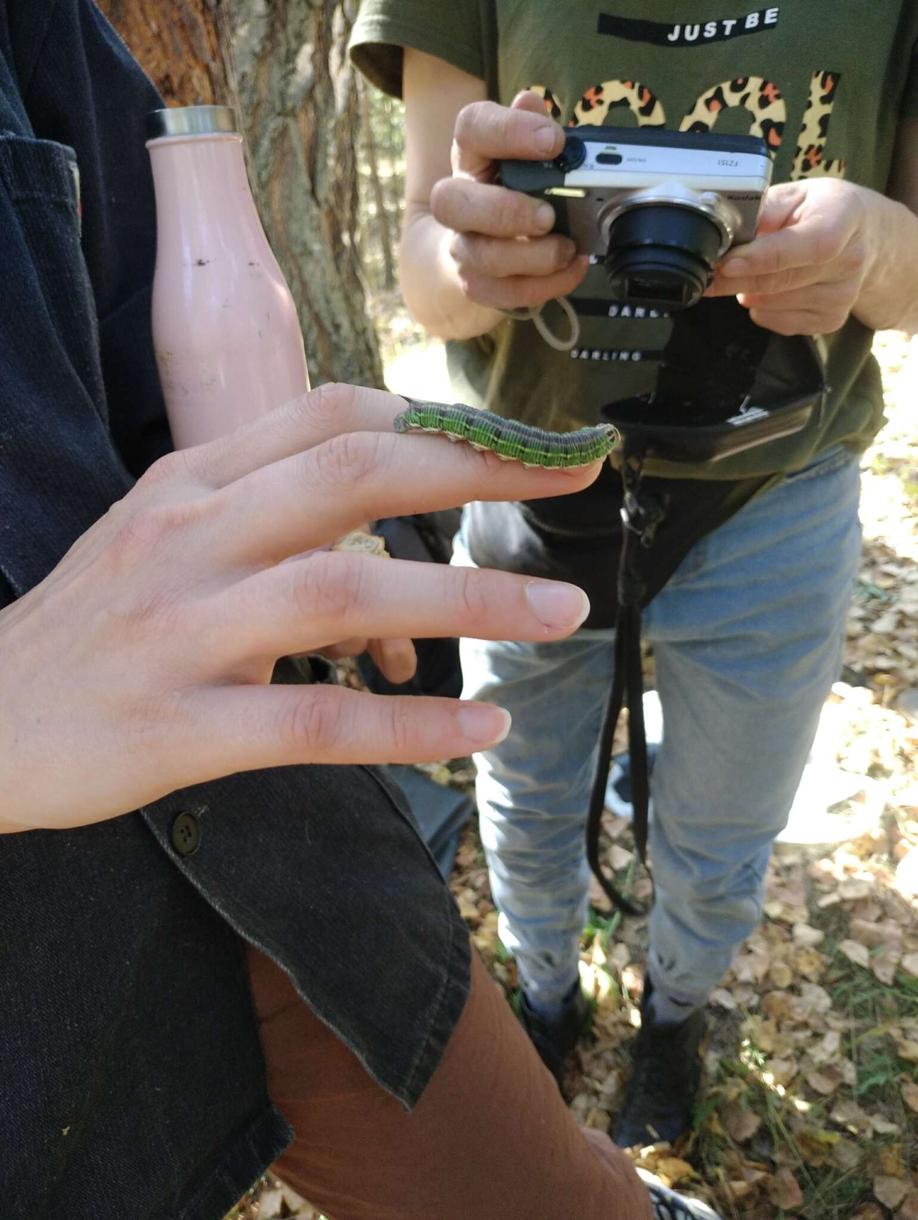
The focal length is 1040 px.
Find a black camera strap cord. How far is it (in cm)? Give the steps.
Location: (626, 683)
Opposite edges: (616, 903), (638, 453)
Apparent span = √((638 − 616)² + (903 − 453)²) = 451 px
Real span ≈ 30.7 cm
Distance from the camera = focal length × real span / apparent span = 1040 × 30.7 / 451 = 70.8 cm
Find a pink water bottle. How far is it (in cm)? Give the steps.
Location: (215, 282)
Opposite edges: (191, 106), (235, 426)
Apparent span = √((235 − 191)² + (426 − 106)²) = 323 px
Real span ≈ 15.8 cm
Distance from the camera = focal length × real span / apparent span = 1040 × 15.8 / 323 = 50.9 cm
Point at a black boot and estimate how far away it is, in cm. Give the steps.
Location: (660, 1079)
Opposite edges: (646, 1144), (648, 979)
Apparent span = √((648 − 646)² + (1144 − 979)²) = 165 px
Real span ≈ 14.8 cm
Distance from the camera = focal length × real span / apparent span = 1040 × 14.8 / 165 = 93.3 cm
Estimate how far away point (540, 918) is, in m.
0.90
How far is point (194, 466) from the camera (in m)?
0.41
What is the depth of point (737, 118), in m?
0.64
